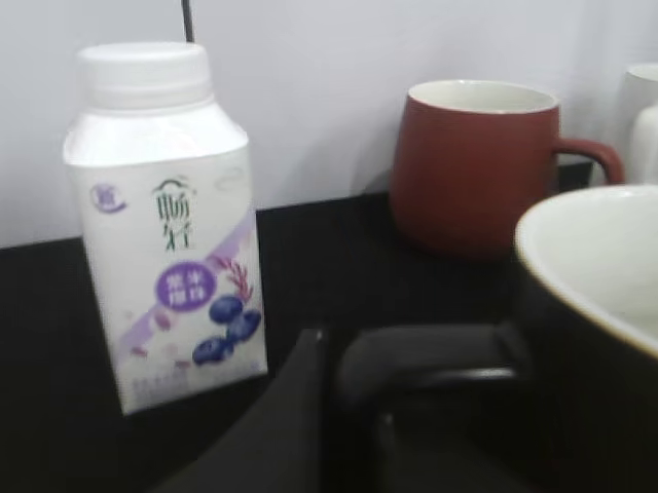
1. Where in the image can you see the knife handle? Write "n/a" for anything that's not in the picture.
n/a
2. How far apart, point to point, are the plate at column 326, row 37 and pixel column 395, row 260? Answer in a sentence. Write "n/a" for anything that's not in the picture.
n/a
